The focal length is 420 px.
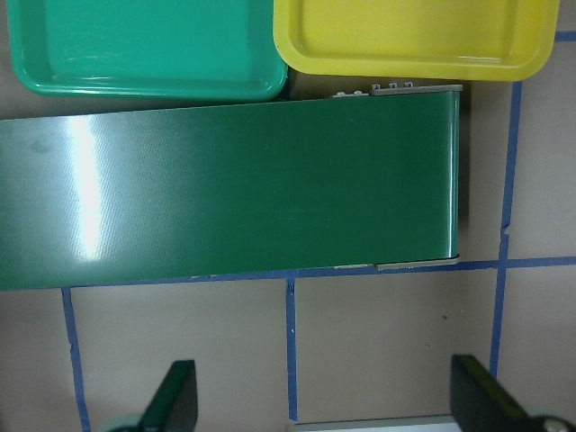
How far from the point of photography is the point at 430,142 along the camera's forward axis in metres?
0.364

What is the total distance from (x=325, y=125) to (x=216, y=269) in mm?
161

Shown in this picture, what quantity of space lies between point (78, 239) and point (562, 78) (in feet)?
1.626

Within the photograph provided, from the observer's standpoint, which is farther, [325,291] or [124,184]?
[325,291]

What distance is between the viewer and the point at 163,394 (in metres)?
0.120

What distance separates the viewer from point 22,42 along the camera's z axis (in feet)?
1.244

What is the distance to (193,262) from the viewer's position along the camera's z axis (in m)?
0.378

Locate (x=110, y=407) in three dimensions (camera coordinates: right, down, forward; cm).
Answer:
(-21.0, 22.3, 48.8)

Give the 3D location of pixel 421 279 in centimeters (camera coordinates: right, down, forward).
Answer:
(14.6, 7.1, 46.6)

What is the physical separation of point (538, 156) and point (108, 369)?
0.528 meters

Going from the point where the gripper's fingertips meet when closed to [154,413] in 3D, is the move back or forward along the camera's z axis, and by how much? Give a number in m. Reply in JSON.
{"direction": "back", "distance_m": 0.049}

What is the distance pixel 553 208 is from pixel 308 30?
0.322 m

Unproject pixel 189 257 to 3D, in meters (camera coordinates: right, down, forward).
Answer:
(-0.091, 0.038, 0.378)

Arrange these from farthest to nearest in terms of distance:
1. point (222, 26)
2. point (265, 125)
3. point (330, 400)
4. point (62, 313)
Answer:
point (330, 400) → point (62, 313) → point (222, 26) → point (265, 125)

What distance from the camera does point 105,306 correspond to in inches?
18.09

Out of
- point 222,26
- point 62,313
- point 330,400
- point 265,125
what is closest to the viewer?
point 265,125

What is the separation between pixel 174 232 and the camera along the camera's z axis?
0.373 metres

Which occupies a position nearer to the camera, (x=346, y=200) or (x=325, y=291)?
(x=346, y=200)

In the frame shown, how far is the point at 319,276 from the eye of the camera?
18.13 inches

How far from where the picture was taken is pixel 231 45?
1.329 ft

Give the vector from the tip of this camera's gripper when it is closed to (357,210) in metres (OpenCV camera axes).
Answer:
(0.049, -0.063, 0.214)

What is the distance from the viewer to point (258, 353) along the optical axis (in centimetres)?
47.9

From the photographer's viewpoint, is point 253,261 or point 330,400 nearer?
point 253,261

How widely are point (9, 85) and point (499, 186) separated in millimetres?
509

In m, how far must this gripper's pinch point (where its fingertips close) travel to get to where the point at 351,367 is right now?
0.353

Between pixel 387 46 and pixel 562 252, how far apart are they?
0.984 ft

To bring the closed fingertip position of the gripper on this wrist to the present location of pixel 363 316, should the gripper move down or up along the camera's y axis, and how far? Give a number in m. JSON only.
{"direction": "down", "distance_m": 0.056}
